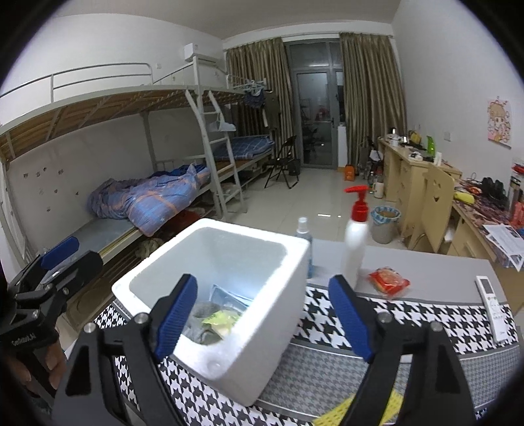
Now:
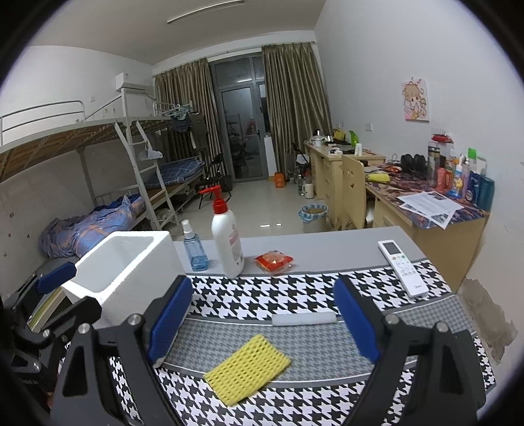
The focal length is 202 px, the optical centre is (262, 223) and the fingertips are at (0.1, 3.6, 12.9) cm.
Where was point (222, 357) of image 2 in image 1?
[334, 397]
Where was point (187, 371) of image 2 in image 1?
[289, 413]
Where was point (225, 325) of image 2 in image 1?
[340, 357]
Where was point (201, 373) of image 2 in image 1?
[307, 415]
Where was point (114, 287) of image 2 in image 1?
[246, 338]
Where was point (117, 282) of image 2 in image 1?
[249, 329]
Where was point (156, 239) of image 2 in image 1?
[291, 253]
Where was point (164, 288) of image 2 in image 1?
[288, 317]
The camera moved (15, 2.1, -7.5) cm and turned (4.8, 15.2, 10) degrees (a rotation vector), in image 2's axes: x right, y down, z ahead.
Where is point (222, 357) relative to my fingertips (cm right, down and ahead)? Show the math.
Match in image 1: (334, 397)
Lens distortion: too large to triangulate
Depth by eye: about 25.9 cm
Right of the camera: about -6.3 cm
Down from the camera: about 20.8 cm
From the fingertips = (right, down, depth) - fingertips = (-6.3, 20.8, 25.9) - (0.1, 3.6, 12.9) = (-6.4, 17.2, 13.0) cm
Between the fingers? no
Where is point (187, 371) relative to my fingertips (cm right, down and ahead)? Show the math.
Match in image 1: (289, 413)
Lens distortion: too large to triangulate
Depth by eye: about 23.2 cm
Right of the camera: about -11.5 cm
Down from the camera: about 22.9 cm
From the fingertips = (right, down, depth) - fingertips = (-11.5, 22.9, 23.2) - (0.1, 3.6, 12.9) = (-11.6, 19.3, 10.3) cm
Between the fingers? no
